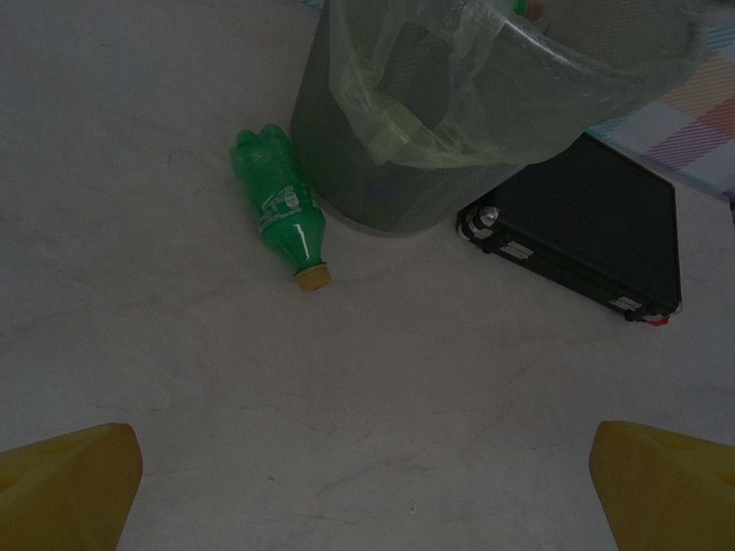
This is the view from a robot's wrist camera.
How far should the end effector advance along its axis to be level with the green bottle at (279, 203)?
31.8 cm.
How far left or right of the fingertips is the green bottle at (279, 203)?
7.2 cm left.
